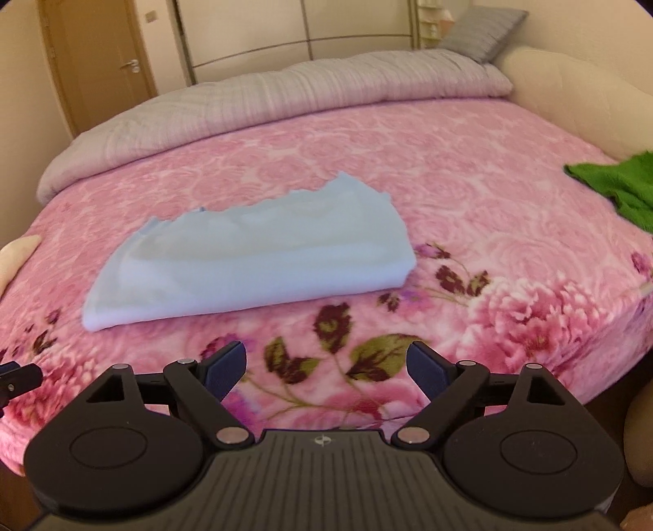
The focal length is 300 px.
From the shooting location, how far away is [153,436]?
51mm

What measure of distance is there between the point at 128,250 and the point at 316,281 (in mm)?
323

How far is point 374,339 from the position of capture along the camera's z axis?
0.953 feet

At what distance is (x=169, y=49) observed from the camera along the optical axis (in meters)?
1.550

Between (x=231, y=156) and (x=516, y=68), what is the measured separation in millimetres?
1143

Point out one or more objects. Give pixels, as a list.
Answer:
- cream padded bed surround [579,90]
- green cloth [616,184]

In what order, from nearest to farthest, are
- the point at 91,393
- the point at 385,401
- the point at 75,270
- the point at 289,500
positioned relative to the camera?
the point at 289,500 < the point at 91,393 < the point at 385,401 < the point at 75,270

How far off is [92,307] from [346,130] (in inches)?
28.40

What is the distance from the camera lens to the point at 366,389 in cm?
25.7

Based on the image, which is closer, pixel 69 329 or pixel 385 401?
pixel 385 401

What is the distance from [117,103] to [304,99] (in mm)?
1960

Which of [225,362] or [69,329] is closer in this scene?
[225,362]

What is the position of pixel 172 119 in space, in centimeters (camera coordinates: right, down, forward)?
(-53.2, -54.8, 86.2)

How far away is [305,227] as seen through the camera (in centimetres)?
42.6

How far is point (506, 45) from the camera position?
83.4cm

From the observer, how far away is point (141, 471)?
0.040 m

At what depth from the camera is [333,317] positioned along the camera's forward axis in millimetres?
316

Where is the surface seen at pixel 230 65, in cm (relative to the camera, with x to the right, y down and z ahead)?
(-68.8, -154.9, 175.4)
